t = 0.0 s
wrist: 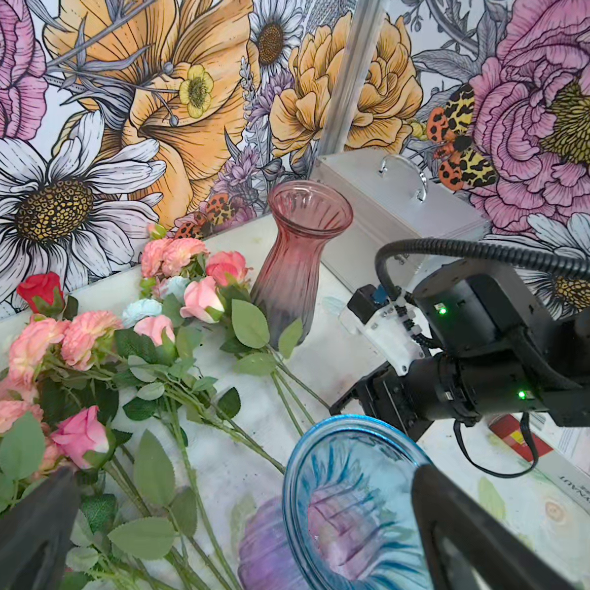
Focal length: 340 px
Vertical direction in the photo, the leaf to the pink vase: up.
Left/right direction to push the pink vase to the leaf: left.
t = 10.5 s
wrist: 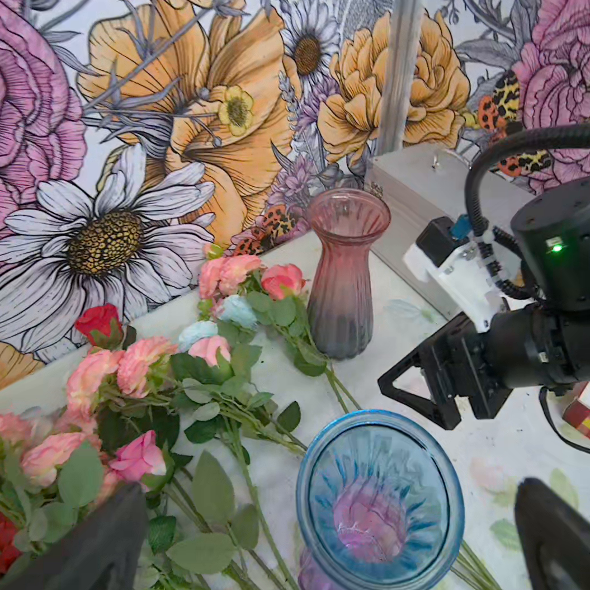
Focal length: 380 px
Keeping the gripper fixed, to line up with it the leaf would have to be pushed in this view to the right.
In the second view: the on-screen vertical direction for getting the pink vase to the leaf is down
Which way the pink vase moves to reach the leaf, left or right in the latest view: left.
